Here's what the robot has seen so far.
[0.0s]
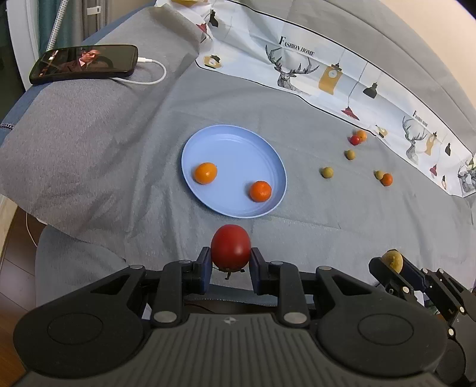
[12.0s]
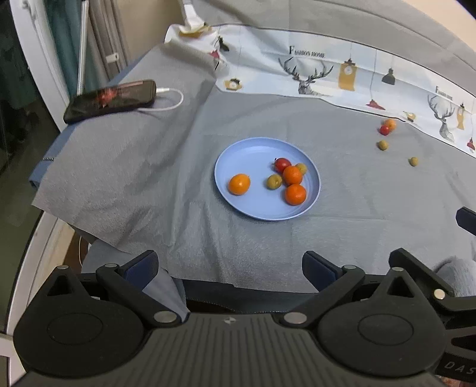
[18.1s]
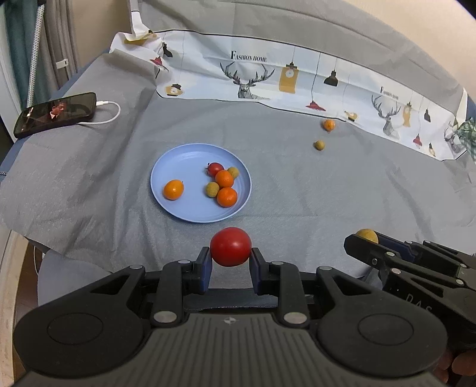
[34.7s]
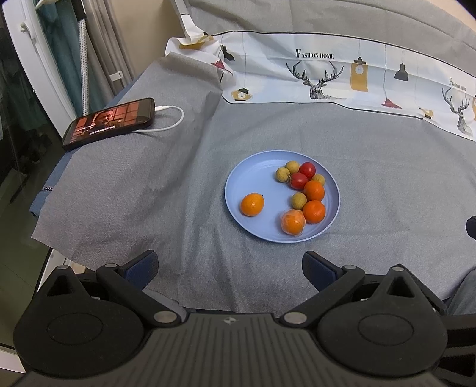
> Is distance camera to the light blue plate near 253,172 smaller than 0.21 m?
No
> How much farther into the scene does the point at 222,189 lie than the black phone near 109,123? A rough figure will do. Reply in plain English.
The point at 222,189 is farther by 0.10 m.
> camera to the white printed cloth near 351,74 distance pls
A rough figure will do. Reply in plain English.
Somewhere near 0.54 m.
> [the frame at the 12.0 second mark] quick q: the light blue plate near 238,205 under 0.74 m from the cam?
Yes
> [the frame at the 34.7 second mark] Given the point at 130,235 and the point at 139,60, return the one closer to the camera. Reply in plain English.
It's the point at 130,235.
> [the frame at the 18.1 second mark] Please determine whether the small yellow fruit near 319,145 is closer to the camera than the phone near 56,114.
No
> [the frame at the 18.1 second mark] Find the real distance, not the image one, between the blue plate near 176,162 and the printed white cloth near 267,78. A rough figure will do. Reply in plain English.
That's roughly 0.47 m.
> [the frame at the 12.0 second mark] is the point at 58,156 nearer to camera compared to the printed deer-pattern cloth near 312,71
Yes
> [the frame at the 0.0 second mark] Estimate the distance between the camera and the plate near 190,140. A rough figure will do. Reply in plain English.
Roughly 0.37 m.
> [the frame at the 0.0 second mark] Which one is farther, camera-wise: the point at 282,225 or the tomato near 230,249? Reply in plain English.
I'd go with the point at 282,225.
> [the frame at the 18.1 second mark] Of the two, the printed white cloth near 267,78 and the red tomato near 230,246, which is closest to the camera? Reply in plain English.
The red tomato sits closer.
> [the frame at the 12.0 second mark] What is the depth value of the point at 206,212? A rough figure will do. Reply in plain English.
Around 0.36 m.
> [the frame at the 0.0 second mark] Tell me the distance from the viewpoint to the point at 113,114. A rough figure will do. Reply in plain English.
It's roughly 0.23 m from the lens.
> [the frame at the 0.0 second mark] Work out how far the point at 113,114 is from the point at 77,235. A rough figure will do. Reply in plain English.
Around 0.15 m, point to point.
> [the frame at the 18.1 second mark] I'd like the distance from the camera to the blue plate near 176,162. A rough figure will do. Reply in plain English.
The camera is 0.44 m from the blue plate near 176,162.
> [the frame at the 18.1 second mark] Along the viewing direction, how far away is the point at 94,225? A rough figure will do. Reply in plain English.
The point at 94,225 sits about 0.28 m away.
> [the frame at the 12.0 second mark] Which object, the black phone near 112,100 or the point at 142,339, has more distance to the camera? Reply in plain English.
Looks like the black phone near 112,100.
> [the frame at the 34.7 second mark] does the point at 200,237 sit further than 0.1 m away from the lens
Yes
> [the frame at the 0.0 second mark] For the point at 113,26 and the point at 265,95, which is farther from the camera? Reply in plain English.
The point at 265,95 lies farther out.
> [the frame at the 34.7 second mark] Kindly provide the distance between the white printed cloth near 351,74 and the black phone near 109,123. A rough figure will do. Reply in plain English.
It comes to 0.67 m.
